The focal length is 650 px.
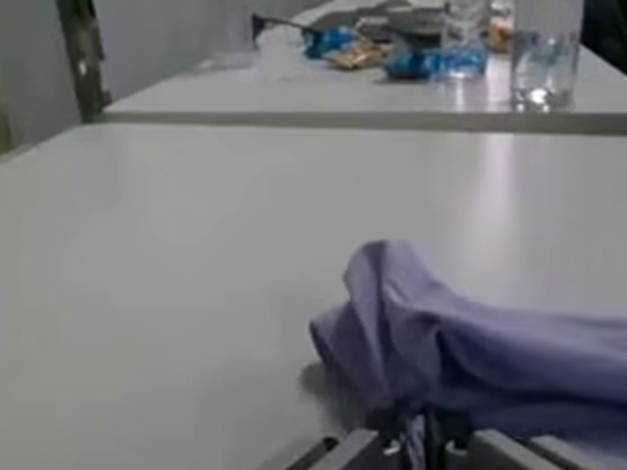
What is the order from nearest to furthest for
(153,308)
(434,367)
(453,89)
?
(434,367) < (153,308) < (453,89)

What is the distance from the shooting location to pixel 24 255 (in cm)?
37.1

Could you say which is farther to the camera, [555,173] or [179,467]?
[555,173]

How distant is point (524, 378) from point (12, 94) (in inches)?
28.63

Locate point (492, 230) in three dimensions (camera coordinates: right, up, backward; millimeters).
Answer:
(105, 3, -369)

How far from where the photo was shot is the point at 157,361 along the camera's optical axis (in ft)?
0.88

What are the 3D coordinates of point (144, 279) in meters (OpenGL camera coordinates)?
(-0.084, -0.023, -0.336)

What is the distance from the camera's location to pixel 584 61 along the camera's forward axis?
2.834 ft

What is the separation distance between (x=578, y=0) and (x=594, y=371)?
19.81 inches

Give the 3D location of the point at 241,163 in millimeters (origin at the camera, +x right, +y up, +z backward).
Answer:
(-53, 54, -503)

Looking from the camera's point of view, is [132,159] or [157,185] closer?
[157,185]

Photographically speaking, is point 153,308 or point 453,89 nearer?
point 153,308

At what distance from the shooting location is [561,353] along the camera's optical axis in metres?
0.23

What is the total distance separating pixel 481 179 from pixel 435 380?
0.24m

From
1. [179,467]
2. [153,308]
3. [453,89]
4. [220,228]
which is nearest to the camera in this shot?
[179,467]

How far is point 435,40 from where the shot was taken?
3.019 feet

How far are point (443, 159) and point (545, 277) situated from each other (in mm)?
196

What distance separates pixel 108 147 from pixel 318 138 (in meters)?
0.17

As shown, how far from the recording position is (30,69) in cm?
82.2

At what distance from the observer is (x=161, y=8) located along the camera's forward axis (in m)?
2.52

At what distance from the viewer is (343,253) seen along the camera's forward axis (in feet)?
1.15

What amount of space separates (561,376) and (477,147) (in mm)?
310

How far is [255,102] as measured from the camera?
2.312 feet
